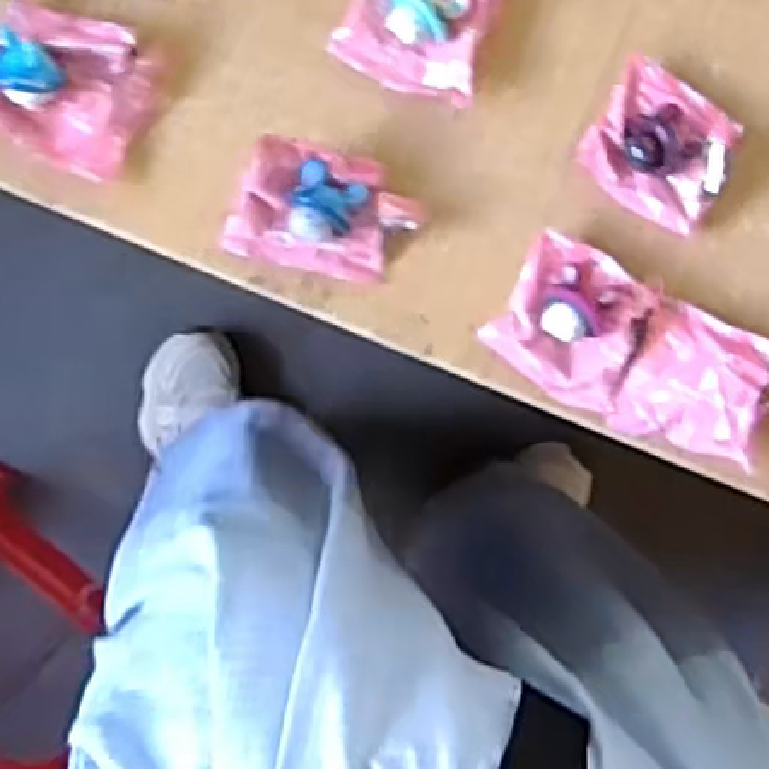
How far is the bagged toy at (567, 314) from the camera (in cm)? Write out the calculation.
Edge pixels: (617, 261), (537, 392)
Real size ≈ 7.6 cm
Size in pixels = √((617 - 537)² + (392 - 261)²) = 153 px
Focal length ≈ 1110 px
Distance = focal length · real size / size in pixels = 1110 · 7.6 / 153 = 55.1 cm
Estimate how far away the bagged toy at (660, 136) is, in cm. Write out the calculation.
Edge pixels: (601, 112), (724, 189)
Real size ≈ 7.2 cm
Size in pixels = √((724 - 601)² + (189 - 112)²) = 145 px
Distance = focal length · real size / size in pixels = 1110 · 7.2 / 145 = 55.1 cm
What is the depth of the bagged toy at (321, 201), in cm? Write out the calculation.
Edge pixels: (240, 180), (419, 229)
Real size ≈ 8.8 cm
Size in pixels = √((419 - 240)² + (229 - 180)²) = 186 px
Distance = focal length · real size / size in pixels = 1110 · 8.8 / 186 = 52.5 cm
